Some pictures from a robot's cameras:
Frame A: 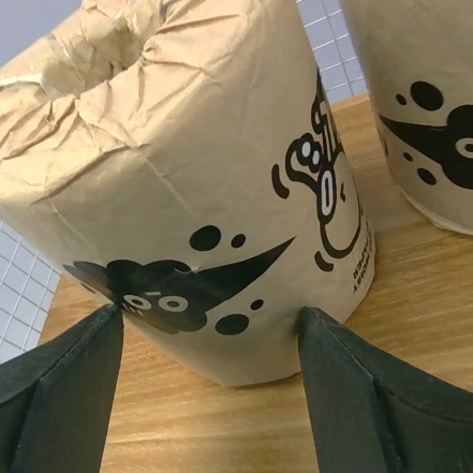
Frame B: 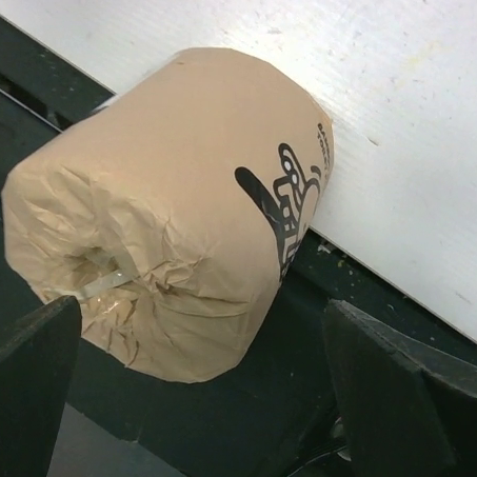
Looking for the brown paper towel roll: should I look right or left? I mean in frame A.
left
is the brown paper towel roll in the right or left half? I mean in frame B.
left
